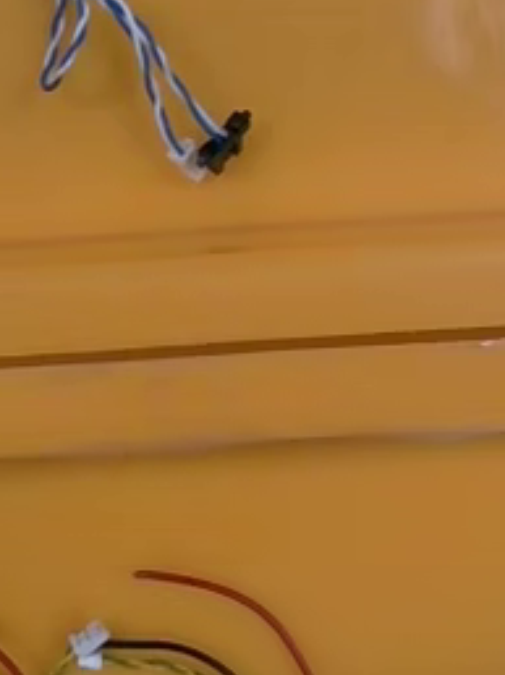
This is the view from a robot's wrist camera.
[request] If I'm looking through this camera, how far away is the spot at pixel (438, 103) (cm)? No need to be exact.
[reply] roughly 24 centimetres
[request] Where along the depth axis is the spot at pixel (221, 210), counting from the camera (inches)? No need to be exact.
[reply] roughly 9 inches
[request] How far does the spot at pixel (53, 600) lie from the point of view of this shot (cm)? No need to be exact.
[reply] roughly 24 centimetres
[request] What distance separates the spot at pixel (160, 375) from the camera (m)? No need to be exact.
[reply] roughly 0.17 metres
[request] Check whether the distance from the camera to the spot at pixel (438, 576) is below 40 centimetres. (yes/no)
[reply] yes
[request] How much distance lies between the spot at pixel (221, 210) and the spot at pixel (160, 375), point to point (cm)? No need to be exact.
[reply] roughly 7 centimetres
